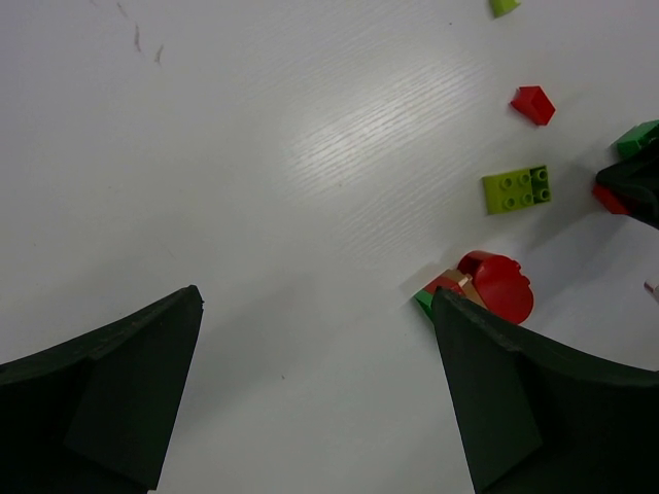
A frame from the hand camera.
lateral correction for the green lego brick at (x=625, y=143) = Right.
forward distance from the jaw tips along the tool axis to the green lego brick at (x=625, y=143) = 0.209 meters.
